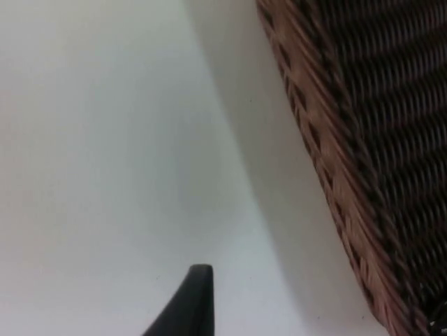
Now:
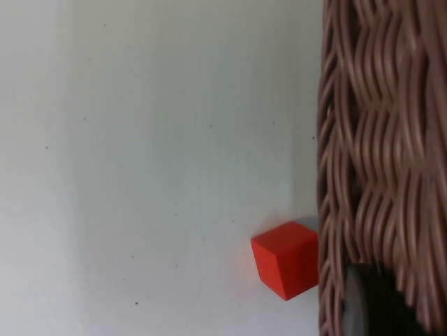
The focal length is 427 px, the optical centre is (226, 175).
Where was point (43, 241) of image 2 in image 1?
out of view
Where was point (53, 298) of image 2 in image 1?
out of view
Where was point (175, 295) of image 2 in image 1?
out of view
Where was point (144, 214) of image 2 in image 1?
out of view
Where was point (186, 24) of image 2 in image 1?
[228, 252]
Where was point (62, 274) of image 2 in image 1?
out of view
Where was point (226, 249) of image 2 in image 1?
out of view
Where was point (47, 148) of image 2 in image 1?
out of view
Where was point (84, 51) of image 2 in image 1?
[146, 302]
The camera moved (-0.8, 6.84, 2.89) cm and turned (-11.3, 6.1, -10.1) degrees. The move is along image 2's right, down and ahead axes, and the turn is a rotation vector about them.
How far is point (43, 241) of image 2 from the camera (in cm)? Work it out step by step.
Same point in image 1: out of view, so can't triangulate
Estimated depth ~ 20.5 cm
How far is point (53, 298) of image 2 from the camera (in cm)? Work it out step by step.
Same point in image 1: out of view, so can't triangulate
Estimated depth ~ 21.1 cm
